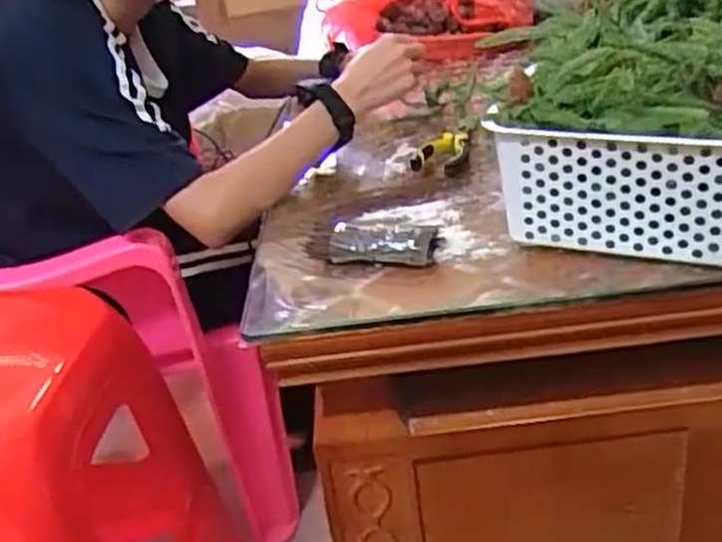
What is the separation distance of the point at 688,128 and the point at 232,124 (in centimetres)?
174.4

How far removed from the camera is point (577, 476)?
76.6 centimetres

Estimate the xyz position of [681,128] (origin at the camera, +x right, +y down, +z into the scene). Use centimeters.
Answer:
(24.6, -10.9, 60.0)

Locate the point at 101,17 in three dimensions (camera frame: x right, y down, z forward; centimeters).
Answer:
(-28.9, -28.3, 88.4)

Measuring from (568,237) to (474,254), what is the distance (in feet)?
0.275

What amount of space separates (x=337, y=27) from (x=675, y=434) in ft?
2.999

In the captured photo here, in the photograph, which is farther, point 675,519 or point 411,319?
point 675,519

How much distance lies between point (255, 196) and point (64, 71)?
24.5 centimetres

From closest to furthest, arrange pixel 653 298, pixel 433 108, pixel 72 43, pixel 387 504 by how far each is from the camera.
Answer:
pixel 653 298 < pixel 387 504 < pixel 72 43 < pixel 433 108

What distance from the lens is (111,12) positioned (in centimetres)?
92.0

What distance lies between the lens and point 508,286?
0.658 m

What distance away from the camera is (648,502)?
2.593 feet

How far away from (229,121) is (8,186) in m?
1.288

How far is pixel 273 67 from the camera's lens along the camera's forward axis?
3.994 ft

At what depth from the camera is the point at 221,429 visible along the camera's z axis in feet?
3.665

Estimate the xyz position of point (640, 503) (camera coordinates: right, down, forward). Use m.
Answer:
(0.277, 0.231, 0.790)

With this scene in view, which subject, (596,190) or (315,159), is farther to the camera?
(315,159)

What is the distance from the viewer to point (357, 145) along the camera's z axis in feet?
3.332

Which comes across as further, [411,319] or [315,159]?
[315,159]

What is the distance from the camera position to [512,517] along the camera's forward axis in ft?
2.600

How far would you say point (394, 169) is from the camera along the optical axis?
90.6 cm

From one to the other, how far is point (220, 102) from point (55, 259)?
1.323 m

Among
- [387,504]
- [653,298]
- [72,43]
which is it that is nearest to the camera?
[653,298]
